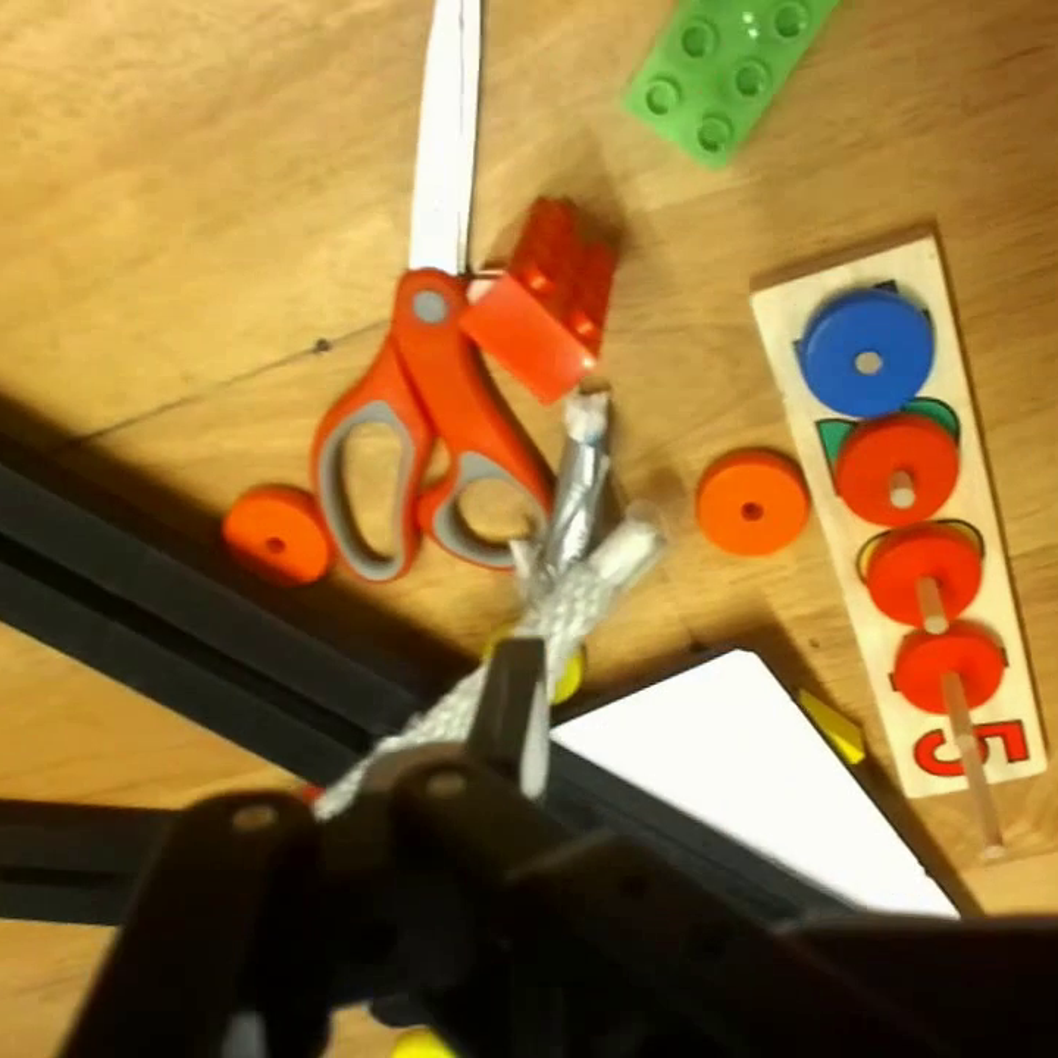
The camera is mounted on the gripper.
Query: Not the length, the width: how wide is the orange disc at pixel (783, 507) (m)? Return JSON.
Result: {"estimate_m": 0.037}
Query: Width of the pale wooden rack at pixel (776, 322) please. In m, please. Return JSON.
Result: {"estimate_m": 0.055}
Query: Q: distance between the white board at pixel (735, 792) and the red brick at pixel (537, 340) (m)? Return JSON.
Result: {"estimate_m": 0.211}
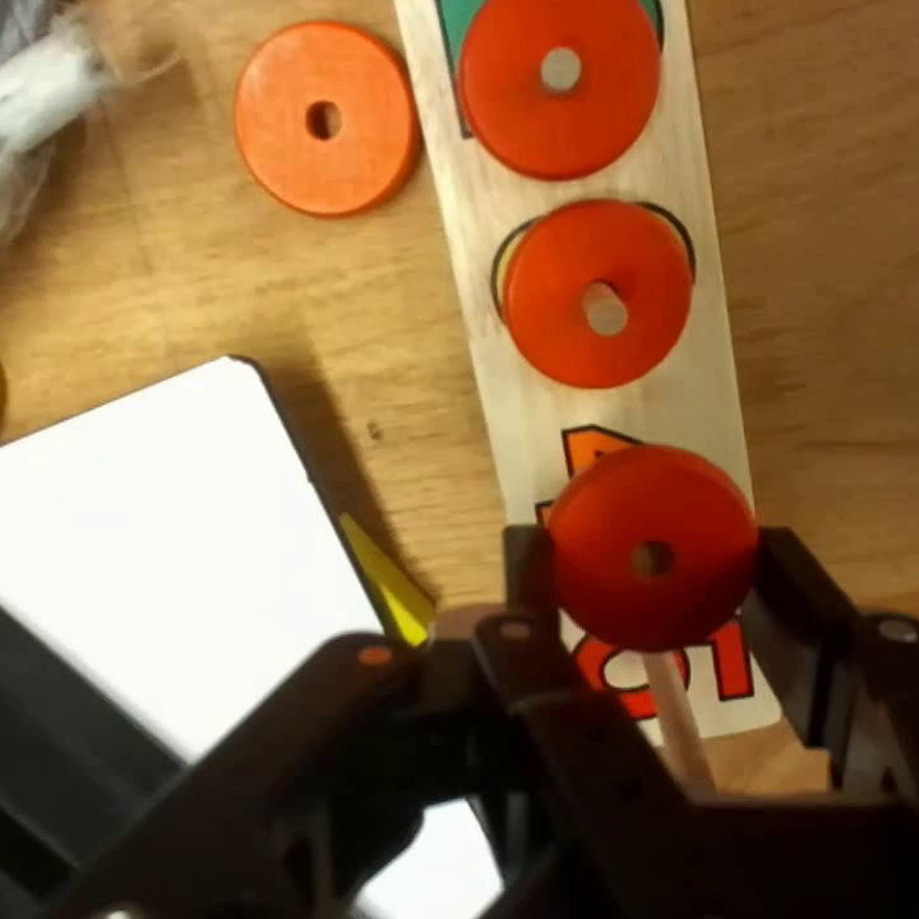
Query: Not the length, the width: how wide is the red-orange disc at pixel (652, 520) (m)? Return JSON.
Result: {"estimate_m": 0.034}
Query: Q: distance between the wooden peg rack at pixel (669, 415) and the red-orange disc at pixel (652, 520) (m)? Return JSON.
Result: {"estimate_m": 0.056}
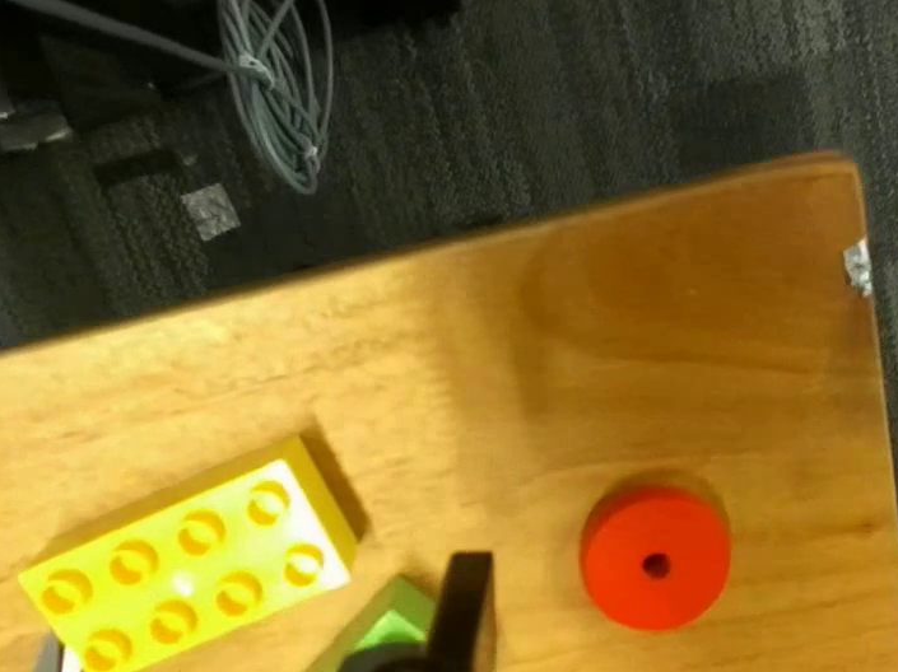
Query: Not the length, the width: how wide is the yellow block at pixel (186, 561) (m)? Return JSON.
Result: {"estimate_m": 0.034}
